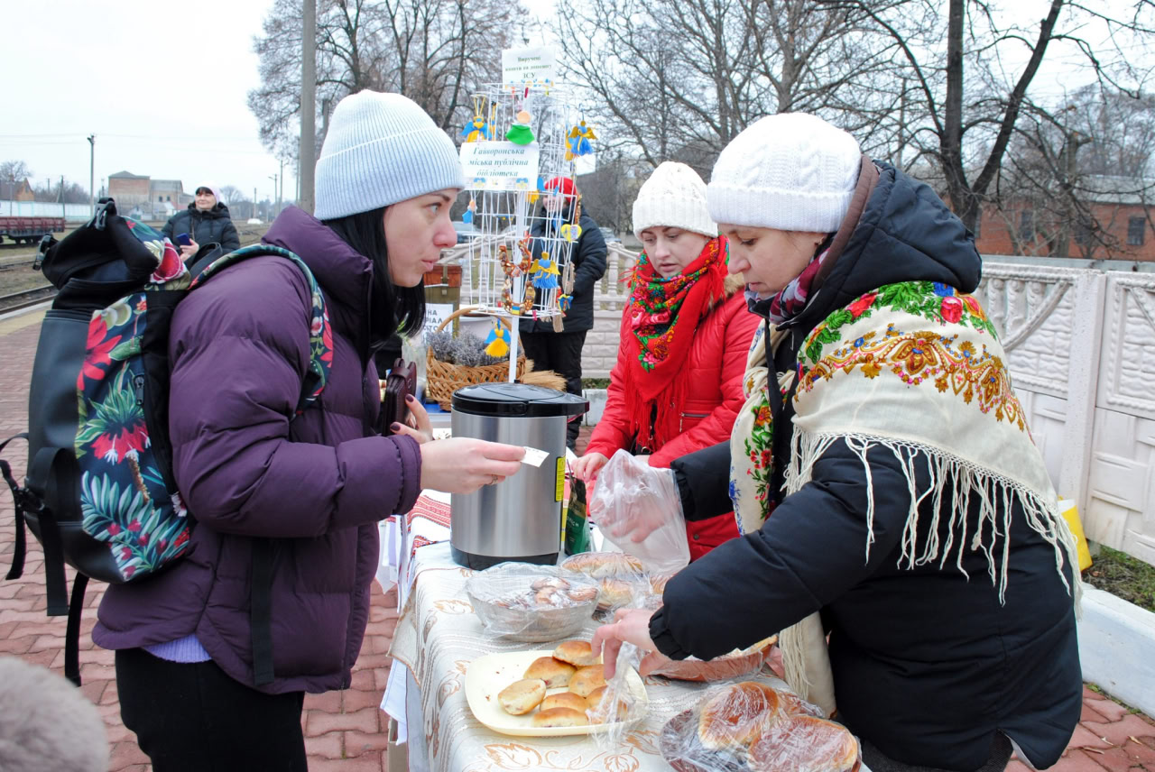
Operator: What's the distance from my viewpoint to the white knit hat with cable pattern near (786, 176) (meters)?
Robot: ~1.692 m
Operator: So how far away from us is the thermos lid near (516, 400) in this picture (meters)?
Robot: ~2.233 m
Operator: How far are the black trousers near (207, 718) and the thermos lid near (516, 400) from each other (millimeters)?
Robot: ~821 mm
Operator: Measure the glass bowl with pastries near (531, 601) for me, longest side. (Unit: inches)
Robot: ~9.5 in
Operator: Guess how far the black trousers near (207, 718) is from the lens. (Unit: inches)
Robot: ~69.4 in
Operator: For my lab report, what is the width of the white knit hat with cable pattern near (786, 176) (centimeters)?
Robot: ~23.9 cm
